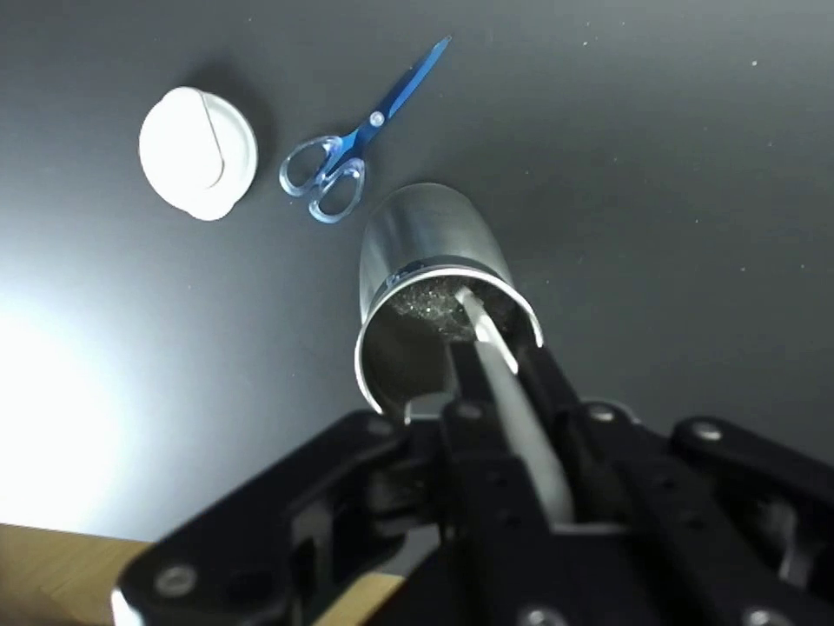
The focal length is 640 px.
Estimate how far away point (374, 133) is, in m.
0.48
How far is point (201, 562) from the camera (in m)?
0.09
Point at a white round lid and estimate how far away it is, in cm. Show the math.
Location: (198, 150)
Edges: (143, 123), (252, 180)
Size in the image = √((252 − 143)² + (180 − 123)²) = 123 px
Actual size ≈ 8.8 cm
Depth = focal length × actual size ÷ size in the image = 640 × 8.8 ÷ 123 = 45.8 cm
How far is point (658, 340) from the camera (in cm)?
52.8
